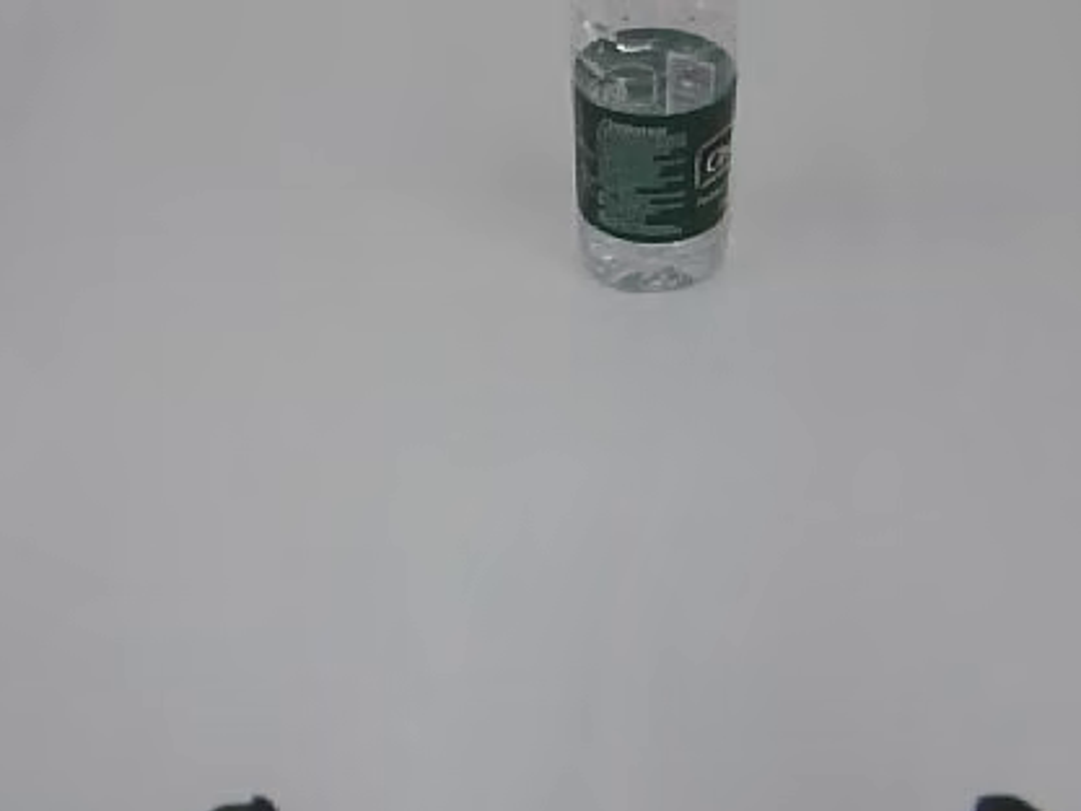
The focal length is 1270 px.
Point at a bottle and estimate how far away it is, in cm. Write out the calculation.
Pixel: (657, 143)
Endpoints: (574, 146), (732, 146)
Size in pixels = 732 - 574 = 158 px
Physical size ≈ 5.8 cm
Distance = focal length × physical size / size in pixels = 1270 × 5.8 / 158 = 46.6 cm
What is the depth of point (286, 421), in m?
0.466
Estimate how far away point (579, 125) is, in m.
0.470
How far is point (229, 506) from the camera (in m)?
0.440
